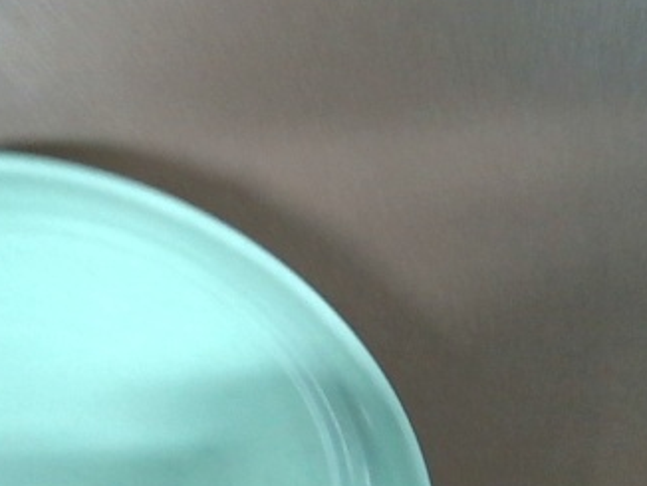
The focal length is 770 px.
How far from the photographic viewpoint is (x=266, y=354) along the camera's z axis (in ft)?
0.592

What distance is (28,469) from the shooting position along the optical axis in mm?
185

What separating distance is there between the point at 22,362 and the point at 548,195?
13.0cm

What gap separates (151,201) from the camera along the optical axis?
0.501 ft

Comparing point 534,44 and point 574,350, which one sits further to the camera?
point 574,350

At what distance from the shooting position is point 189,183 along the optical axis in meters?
0.175

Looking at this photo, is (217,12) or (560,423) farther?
(560,423)

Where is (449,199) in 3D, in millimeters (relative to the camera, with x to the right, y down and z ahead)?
(28, -10, 183)

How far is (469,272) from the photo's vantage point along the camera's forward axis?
0.188 meters

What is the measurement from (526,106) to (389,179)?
3.4 cm

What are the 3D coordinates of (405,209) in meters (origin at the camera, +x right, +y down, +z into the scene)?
(0.018, -0.007, 0.182)

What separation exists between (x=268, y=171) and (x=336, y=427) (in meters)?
0.063

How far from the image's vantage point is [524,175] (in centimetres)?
18.3

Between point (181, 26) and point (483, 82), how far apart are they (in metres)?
0.067

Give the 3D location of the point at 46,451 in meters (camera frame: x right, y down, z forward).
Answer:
(-0.070, 0.052, 0.184)

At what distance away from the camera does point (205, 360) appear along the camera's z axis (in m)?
0.181

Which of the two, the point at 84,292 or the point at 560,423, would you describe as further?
the point at 560,423

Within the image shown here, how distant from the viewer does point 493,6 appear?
17.3cm

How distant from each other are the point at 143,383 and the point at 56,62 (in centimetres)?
7.7

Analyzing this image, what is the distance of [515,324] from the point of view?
0.631 ft

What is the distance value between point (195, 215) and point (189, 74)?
0.035 m
